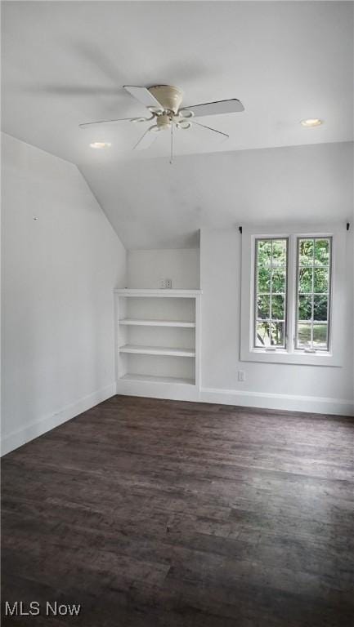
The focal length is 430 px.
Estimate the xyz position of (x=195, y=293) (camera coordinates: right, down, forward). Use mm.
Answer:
(222, -236, 5105)

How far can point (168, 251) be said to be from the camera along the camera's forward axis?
557 cm

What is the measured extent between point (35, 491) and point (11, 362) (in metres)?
1.11

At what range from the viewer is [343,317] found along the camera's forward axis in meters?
4.62

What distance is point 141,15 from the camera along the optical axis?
1.93 m

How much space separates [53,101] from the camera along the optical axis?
9.33 feet

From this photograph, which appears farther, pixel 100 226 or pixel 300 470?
pixel 100 226

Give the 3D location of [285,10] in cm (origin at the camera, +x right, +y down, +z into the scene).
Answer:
(48, -133, 190)

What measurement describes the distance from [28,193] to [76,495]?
252cm

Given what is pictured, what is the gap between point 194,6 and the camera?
1863 millimetres

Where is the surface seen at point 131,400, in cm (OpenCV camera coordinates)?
(-56, 106, 525)

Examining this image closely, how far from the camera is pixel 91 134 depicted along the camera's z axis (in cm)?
347

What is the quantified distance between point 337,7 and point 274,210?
2.78 metres

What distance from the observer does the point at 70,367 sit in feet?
14.7

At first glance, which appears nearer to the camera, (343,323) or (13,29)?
(13,29)

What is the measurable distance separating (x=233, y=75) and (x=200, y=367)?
337 centimetres

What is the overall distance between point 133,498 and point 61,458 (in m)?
0.91

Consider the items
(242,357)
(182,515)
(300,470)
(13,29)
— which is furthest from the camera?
(242,357)

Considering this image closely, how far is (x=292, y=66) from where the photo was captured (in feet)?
7.73

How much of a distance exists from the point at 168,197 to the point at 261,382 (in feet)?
7.67

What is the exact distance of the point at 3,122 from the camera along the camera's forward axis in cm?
324

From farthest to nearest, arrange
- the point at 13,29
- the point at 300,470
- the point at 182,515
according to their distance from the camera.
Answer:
the point at 300,470
the point at 182,515
the point at 13,29
